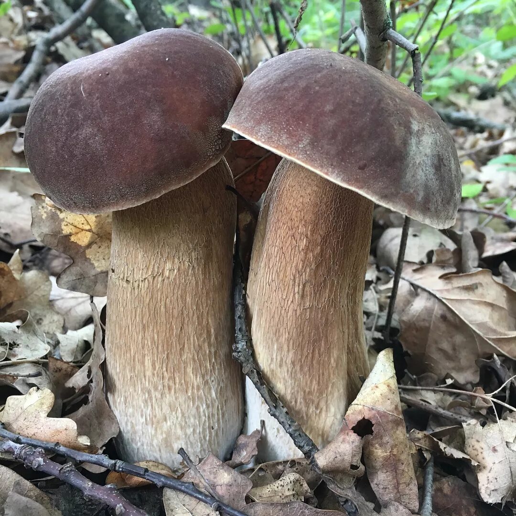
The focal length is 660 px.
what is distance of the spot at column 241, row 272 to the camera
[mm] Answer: 292 millimetres.
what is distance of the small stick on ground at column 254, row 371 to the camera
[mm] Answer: 265 millimetres.
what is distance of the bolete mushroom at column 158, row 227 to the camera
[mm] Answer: 260 millimetres.
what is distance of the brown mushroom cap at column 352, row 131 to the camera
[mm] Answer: 211 millimetres.
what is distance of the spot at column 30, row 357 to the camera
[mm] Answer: 303 millimetres.
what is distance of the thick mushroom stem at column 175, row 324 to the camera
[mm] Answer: 271 millimetres.
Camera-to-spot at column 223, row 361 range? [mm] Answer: 283 millimetres.
